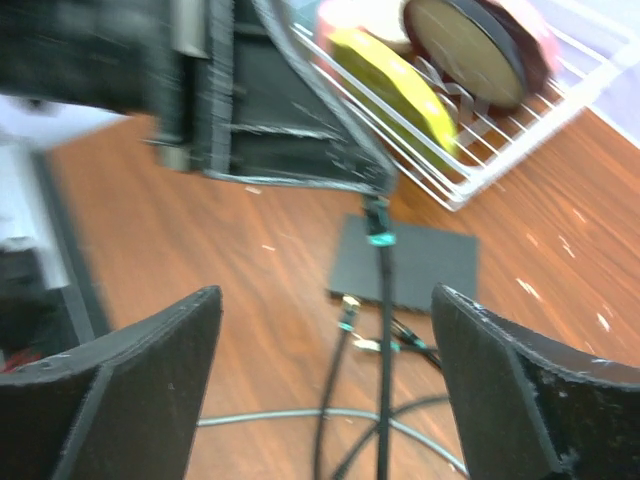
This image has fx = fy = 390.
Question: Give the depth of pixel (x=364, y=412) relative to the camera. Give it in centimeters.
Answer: 39.3cm.

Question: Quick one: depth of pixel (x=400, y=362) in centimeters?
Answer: 41.6cm.

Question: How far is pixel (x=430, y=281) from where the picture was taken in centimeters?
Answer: 43.0cm.

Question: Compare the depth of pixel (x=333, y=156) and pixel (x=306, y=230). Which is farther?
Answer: Pixel (x=306, y=230).

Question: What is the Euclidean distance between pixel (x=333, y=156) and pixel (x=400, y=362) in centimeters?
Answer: 29.9cm.

